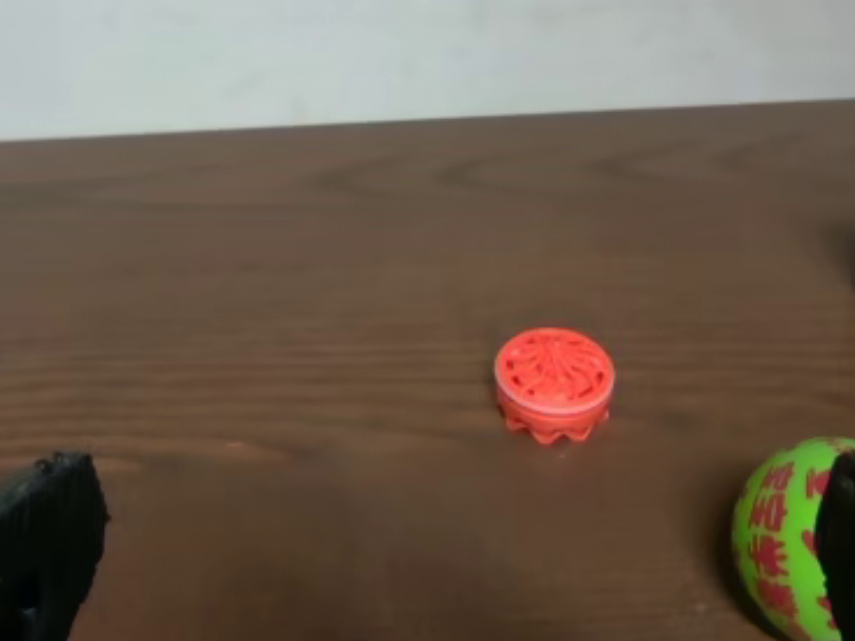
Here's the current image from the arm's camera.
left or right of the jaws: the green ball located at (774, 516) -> right
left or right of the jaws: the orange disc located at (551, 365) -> right
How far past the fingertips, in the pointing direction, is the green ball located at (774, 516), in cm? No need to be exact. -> 10 centimeters
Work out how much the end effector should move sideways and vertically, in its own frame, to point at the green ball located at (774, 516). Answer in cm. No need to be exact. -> 10 centimeters to the right, 11 centimeters down
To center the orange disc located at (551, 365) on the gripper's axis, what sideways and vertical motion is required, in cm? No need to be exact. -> 5 centimeters to the right, 13 centimeters down
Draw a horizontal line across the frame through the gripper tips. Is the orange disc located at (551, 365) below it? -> no
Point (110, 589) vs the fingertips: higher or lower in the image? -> lower
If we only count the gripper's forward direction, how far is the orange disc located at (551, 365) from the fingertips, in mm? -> 201 millimeters
